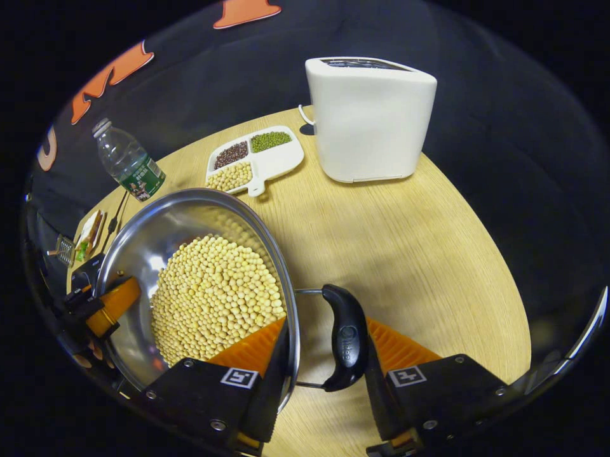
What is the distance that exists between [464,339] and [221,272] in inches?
9.17

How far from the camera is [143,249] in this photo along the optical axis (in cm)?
19.0

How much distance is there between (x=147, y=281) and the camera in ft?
0.64

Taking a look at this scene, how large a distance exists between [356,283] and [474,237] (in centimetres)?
13.6

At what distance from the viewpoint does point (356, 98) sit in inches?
5.32

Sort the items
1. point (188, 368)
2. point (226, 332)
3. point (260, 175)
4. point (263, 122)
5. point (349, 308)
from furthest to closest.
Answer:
1. point (263, 122)
2. point (260, 175)
3. point (226, 332)
4. point (349, 308)
5. point (188, 368)

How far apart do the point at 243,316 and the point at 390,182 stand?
0.22m

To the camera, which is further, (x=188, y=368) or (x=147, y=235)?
(x=147, y=235)

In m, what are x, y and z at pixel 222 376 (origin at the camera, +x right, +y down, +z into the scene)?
(-0.034, 0.065, 0.057)

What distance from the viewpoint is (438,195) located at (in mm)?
198

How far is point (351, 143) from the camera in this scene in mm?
178

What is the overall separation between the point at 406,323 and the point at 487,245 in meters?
0.13

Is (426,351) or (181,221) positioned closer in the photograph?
(426,351)

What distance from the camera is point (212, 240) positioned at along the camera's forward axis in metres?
0.20

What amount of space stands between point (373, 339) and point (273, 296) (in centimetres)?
9.4

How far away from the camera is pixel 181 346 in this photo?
0.498 ft

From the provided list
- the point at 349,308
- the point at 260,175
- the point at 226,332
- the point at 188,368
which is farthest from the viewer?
the point at 260,175

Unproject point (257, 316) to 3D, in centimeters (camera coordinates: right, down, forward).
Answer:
(-4.1, 8.2, 15.7)

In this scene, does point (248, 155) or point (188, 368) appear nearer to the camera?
point (188, 368)

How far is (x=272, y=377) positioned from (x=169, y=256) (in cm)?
20.2

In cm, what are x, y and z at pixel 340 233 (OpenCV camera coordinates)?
(3.4, 0.4, 19.5)

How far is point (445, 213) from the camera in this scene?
0.18 metres

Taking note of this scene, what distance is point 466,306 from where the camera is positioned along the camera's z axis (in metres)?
0.13
